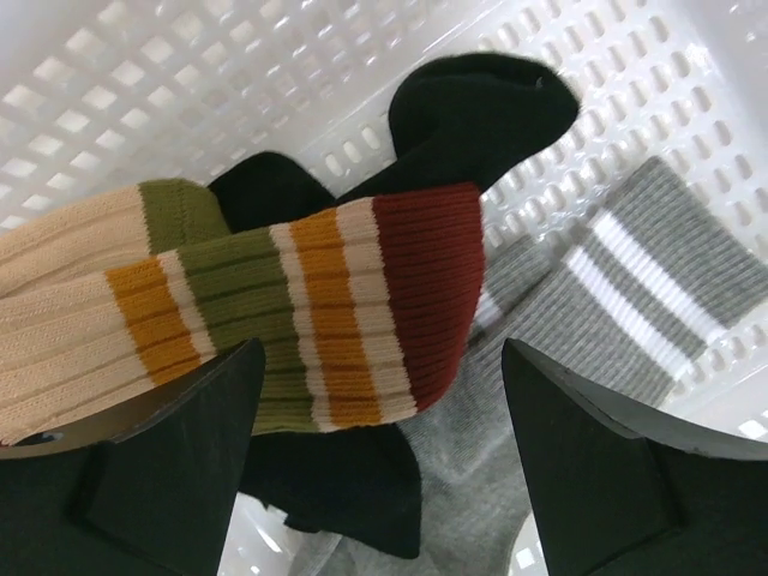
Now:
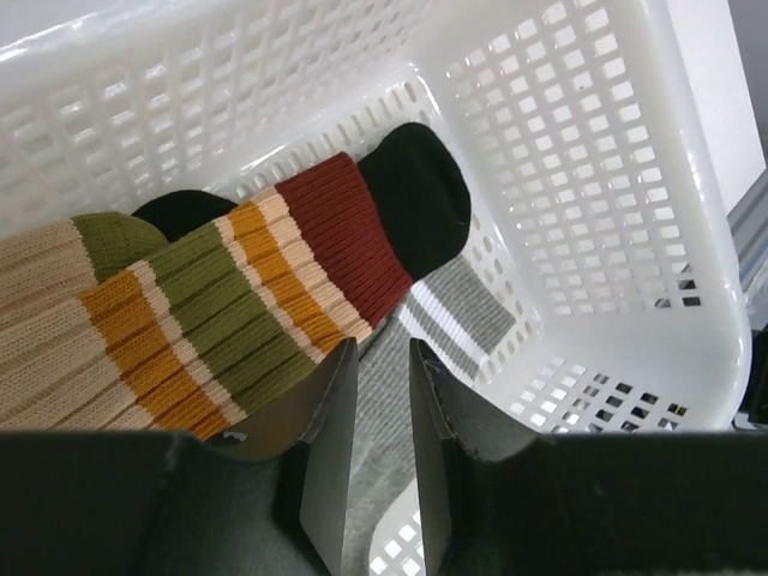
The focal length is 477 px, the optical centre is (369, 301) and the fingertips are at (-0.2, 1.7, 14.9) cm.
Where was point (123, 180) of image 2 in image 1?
[226, 130]
